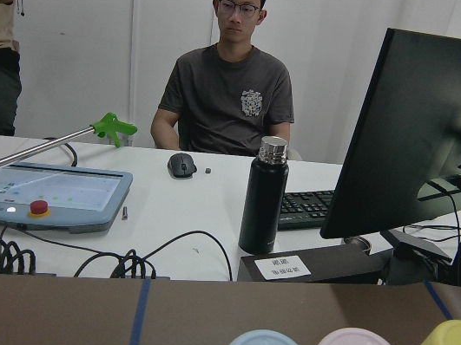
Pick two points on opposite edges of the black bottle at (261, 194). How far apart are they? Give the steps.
Physical size: about 6.4 cm
Opposite edges: (247, 192), (281, 198)
Size in pixels = sqrt((281 - 247)^2 + (198 - 192)^2) = 35 px
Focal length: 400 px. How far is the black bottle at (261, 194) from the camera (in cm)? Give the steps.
Distance from the camera = focal length * physical size / size in pixels = 400 * 6.4 / 35 = 73.1 cm
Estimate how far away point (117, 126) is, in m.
1.082
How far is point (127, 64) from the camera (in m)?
2.230
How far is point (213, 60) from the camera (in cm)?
152.1
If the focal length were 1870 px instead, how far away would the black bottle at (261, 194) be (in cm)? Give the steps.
Distance from the camera = focal length * physical size / size in pixels = 1870 * 6.4 / 35 = 341.9 cm
